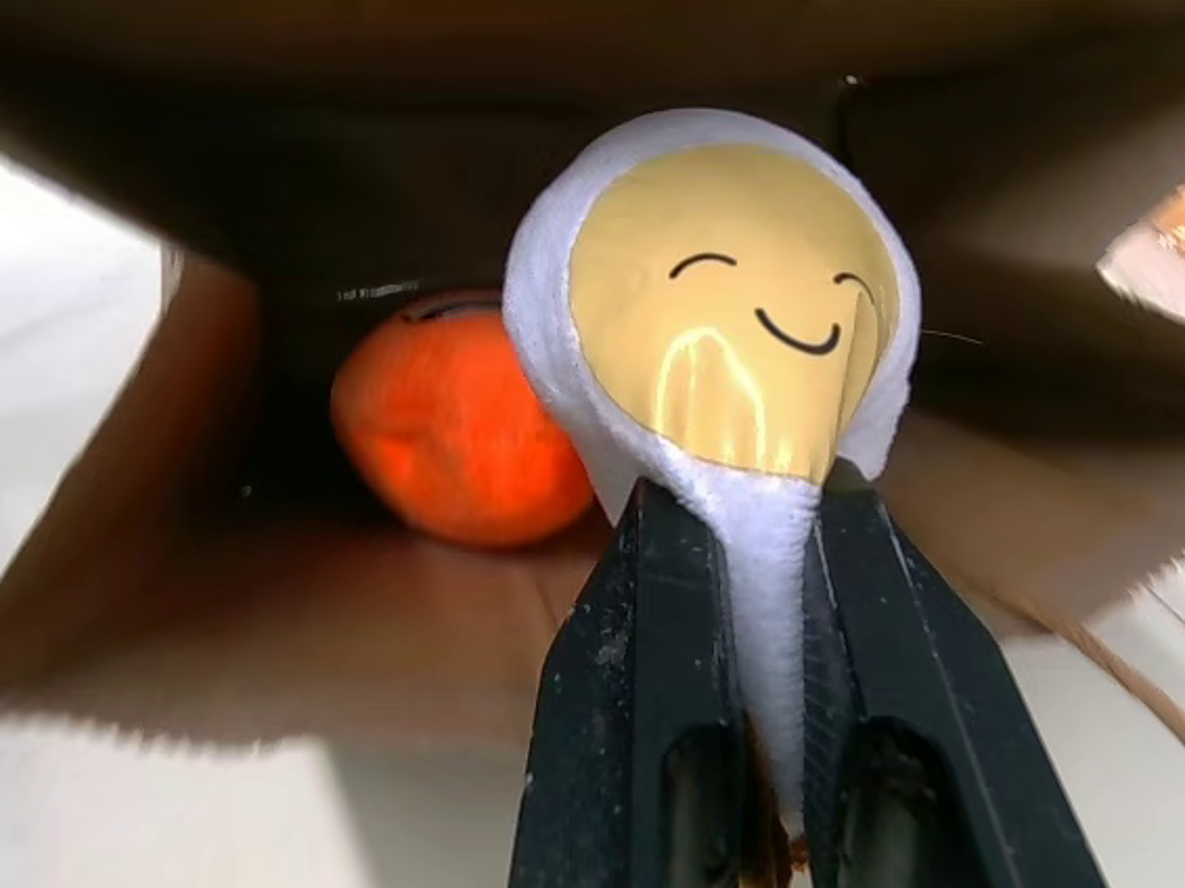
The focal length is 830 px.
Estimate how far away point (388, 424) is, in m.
0.160
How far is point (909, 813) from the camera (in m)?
0.060
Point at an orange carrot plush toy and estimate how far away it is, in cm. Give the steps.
Location: (444, 428)
Opposite edges: (394, 317), (507, 546)
Size in the image = √((507 - 394)² + (546 - 317)²) = 255 px
Real size ≈ 5.1 cm
Depth = focal length · real size / size in the image = 830 · 5.1 / 255 = 16.6 cm
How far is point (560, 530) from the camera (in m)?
0.174
